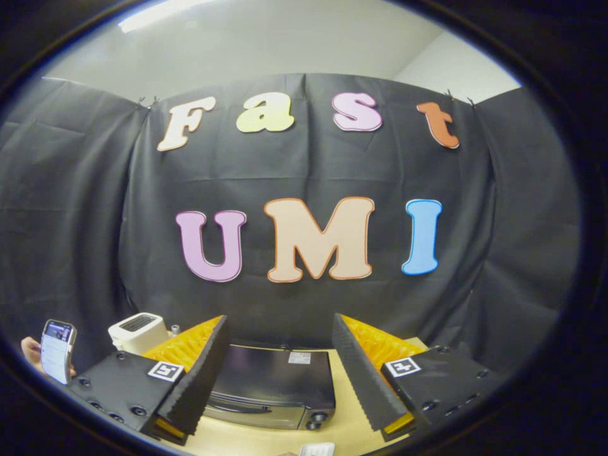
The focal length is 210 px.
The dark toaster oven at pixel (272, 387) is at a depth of 10.9 inches.
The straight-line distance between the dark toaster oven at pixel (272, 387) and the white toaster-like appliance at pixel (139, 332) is 19.3 inches.
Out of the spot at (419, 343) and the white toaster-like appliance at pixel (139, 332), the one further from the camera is the spot at (419, 343).
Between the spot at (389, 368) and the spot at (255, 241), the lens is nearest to the spot at (389, 368).
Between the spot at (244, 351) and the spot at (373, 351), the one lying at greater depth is the spot at (244, 351).
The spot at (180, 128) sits 28.4 inches from the camera.
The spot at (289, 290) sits 27.6 inches from the camera.
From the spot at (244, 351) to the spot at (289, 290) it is 12.5 inches.
